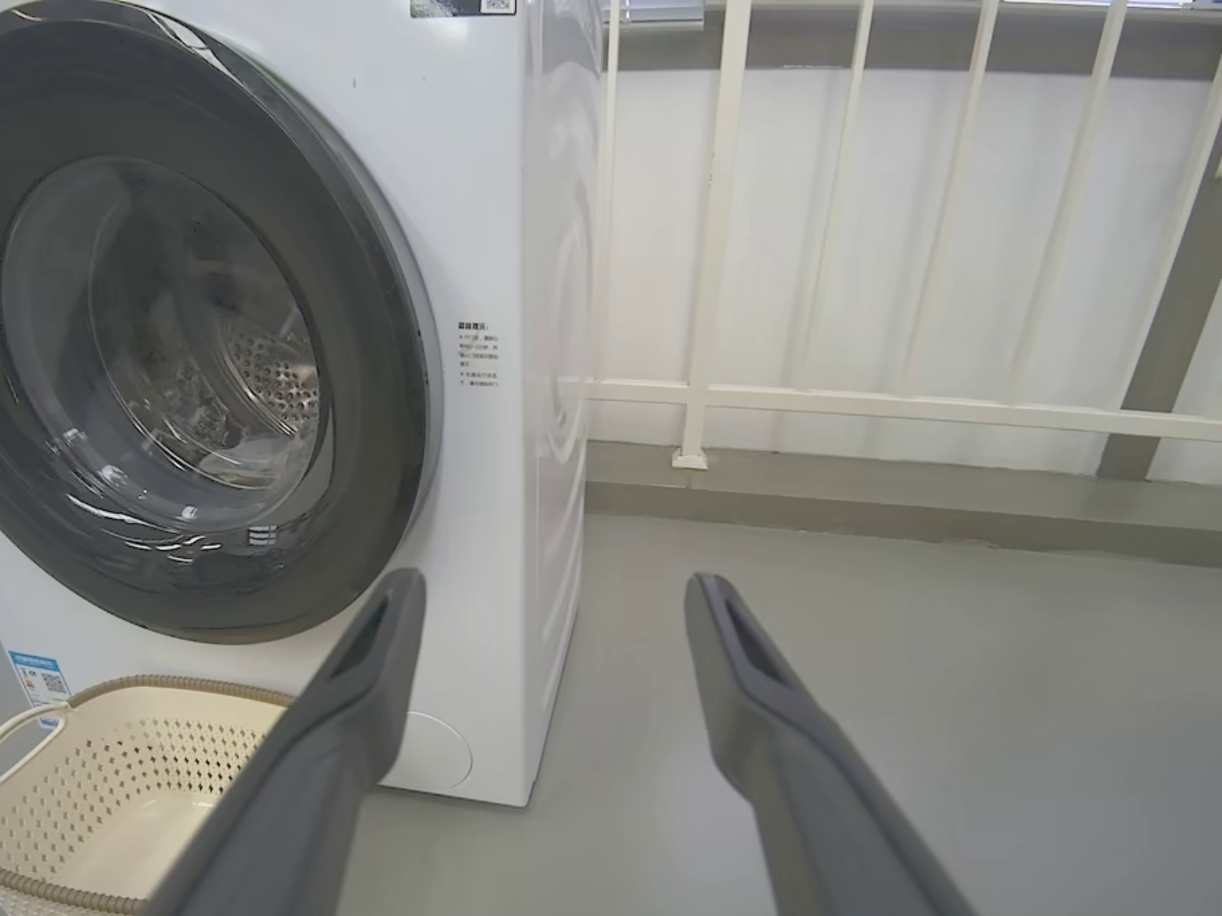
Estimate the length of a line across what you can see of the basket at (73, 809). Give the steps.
Real span ~ 21.8 cm
Opposite edges: (3, 906), (169, 677)
Span in the image = sqrt((169 - 3)**2 + (906 - 677)**2) = 283 px
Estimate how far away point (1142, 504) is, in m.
1.168
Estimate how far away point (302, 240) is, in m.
0.430
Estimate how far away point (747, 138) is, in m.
1.099
